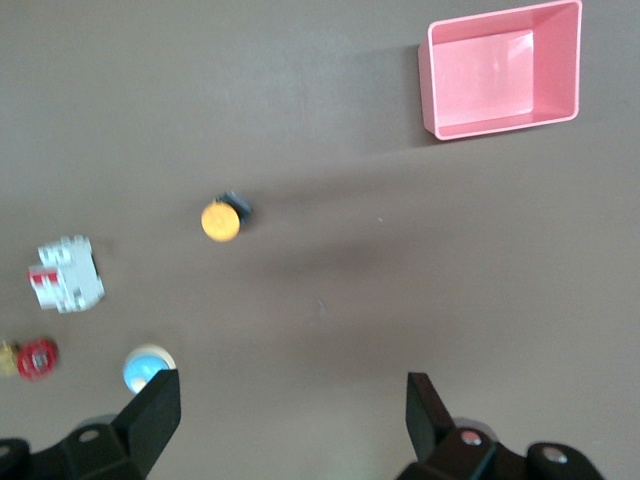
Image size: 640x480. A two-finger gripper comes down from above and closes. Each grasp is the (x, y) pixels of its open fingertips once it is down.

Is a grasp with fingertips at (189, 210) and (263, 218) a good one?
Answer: Yes

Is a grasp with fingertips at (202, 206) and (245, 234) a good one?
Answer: Yes

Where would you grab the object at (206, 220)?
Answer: [[206, 196], [246, 234]]

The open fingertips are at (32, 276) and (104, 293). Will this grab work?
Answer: Yes

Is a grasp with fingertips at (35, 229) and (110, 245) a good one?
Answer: No

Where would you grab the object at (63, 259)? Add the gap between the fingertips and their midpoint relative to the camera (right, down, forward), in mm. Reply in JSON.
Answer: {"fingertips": [[25, 261], [92, 246]], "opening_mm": 85, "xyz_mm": [-313, 15, 455]}

